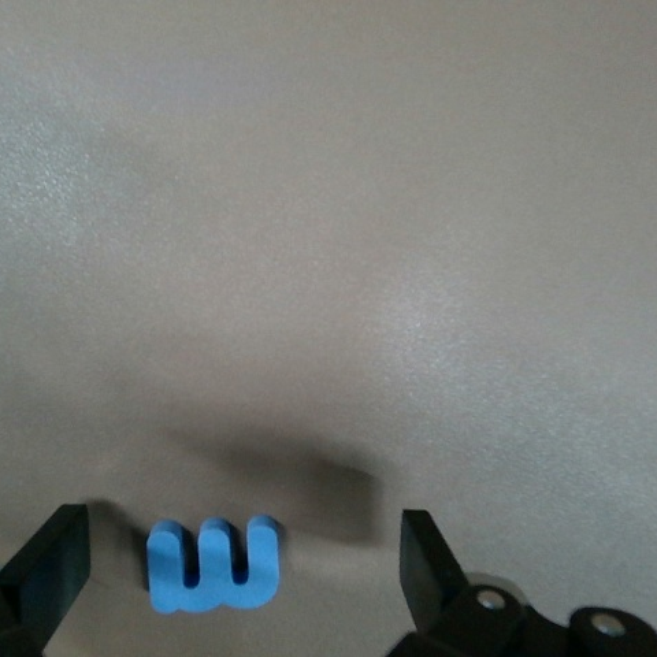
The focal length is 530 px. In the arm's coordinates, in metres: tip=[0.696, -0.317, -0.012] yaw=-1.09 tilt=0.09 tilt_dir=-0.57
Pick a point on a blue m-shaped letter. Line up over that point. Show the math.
Blue m-shaped letter: at (215, 563)
Where the gripper would land: (246, 535)
Offset right in the picture ≈ -0.009 m
Offset up in the picture ≈ -0.001 m
Picture right, in the arm's axes = (cos(yaw), sin(yaw)) = (cos(-1.09), sin(-1.09)) = (0.462, -0.887)
Picture up, in the arm's axes = (-sin(yaw), cos(yaw)) = (0.887, 0.462)
Move = offset right × picture right + offset up × picture up = -0.009 × (0.462, -0.887) + (-0.001) × (0.887, 0.462) = (-0.005, 0.008) m
New position = tip + move = (0.696, -0.317) + (-0.005, 0.008) = (0.691, -0.309) m
Length of the move = √((-0.005)² + 0.008²) = 0.009 m
Lined up before moving (within 0.02 m)? 0.009 < 0.02, so yes
